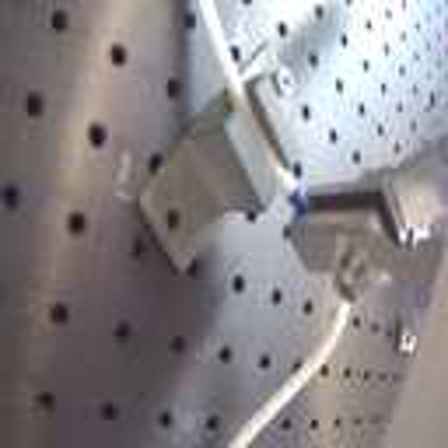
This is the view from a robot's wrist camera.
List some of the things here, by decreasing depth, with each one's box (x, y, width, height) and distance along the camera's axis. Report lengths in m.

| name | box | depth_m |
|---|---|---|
| metal screw | [276, 66, 18, 28] | 0.169 |
| gray metal bracket | [136, 46, 162, 224] | 0.139 |
| perforated metal panel | [0, 0, 448, 448] | 0.126 |

